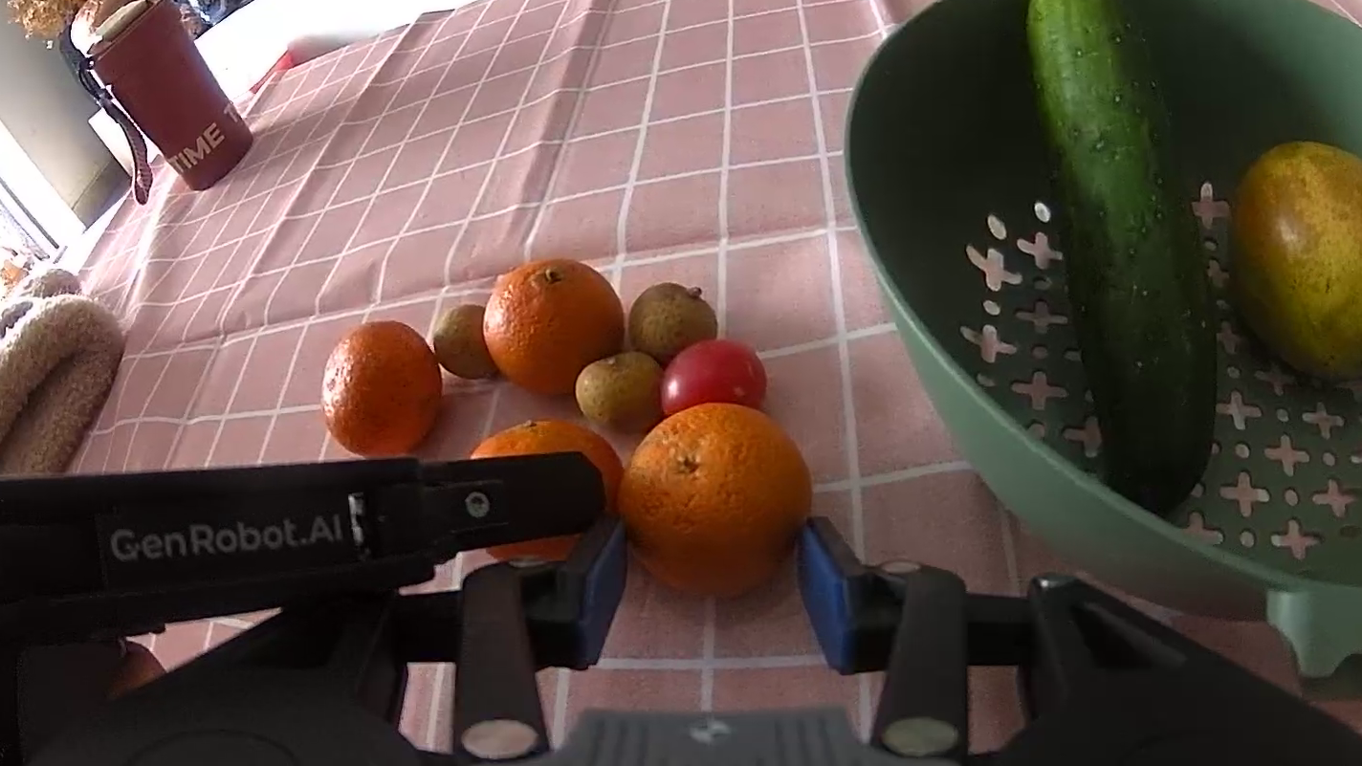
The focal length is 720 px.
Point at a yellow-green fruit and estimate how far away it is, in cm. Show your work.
Position in the image: (614, 388)
Endpoints: (575, 392), (660, 392)
Size in the image = 660 - 575 = 85 px
Actual size ≈ 2.5 cm
Distance from the camera = focal length · actual size / size in the image = 720 · 2.5 / 85 = 21.2 cm
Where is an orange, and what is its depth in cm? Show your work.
Position in the image: (714, 496)
Endpoints: (668, 585), (760, 411)
Size in the image = √((760 - 668)² + (585 - 411)²) = 197 px
Actual size ≈ 4.6 cm
Distance from the camera = focal length · actual size / size in the image = 720 · 4.6 / 197 = 16.8 cm
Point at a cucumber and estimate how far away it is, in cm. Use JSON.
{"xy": [1130, 233], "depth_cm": 14.5}
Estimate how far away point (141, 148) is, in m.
0.404
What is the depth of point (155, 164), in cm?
55.8
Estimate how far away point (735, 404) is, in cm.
19.1
